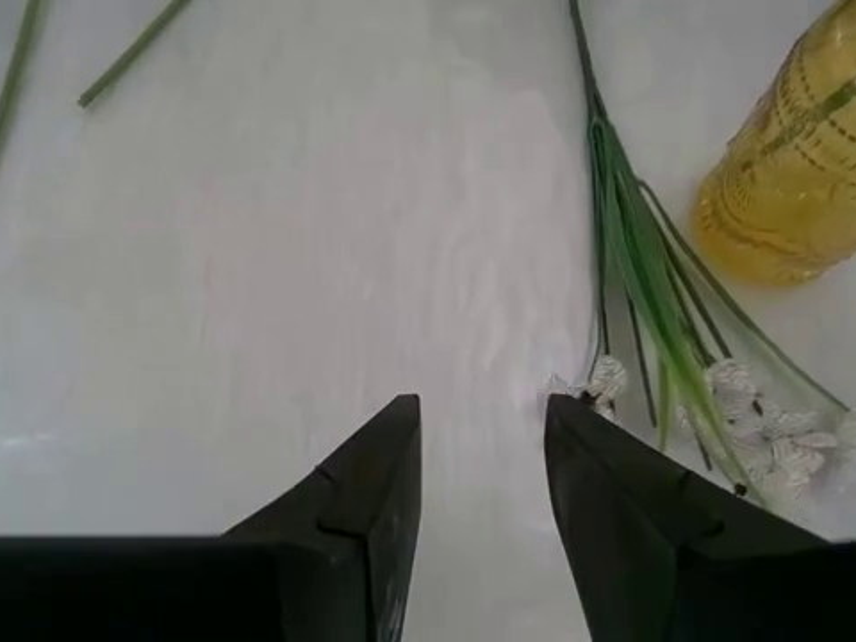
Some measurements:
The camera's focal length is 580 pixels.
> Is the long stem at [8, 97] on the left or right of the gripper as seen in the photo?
Left.
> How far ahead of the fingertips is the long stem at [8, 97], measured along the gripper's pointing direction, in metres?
Approx. 0.222 m.
